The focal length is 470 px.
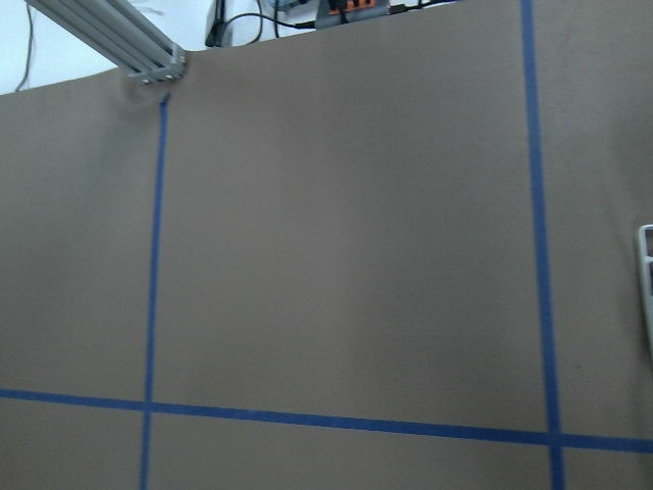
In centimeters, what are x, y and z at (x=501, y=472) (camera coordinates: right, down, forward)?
(14.4, 18.9, 38.9)

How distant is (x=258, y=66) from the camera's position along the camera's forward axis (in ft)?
1.787

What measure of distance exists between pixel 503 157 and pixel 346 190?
15.2 centimetres

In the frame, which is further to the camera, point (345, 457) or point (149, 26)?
point (149, 26)

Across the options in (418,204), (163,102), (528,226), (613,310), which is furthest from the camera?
(163,102)

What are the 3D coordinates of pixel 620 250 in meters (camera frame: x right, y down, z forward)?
(0.241, 0.006, 0.387)

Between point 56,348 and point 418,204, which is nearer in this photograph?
point 418,204

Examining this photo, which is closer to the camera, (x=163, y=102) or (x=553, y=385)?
(x=553, y=385)

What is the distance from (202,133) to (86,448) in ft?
1.274

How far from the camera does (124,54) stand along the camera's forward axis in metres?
0.485

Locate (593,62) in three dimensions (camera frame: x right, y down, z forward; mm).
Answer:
(237, -162, 420)

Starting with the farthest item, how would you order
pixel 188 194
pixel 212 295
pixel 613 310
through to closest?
1. pixel 188 194
2. pixel 212 295
3. pixel 613 310

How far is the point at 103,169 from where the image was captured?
605mm

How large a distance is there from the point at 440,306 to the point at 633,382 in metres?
0.158

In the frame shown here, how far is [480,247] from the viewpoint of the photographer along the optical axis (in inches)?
16.80

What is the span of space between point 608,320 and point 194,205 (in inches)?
16.87

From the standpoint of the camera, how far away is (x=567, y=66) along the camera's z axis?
0.427m

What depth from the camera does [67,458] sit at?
54.7 centimetres

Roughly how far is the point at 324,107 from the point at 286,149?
0.201 ft

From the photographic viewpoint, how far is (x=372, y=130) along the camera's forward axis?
0.483 m

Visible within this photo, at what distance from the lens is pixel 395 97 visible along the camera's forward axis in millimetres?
481

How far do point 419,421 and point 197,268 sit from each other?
28.4cm

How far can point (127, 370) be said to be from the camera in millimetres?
539
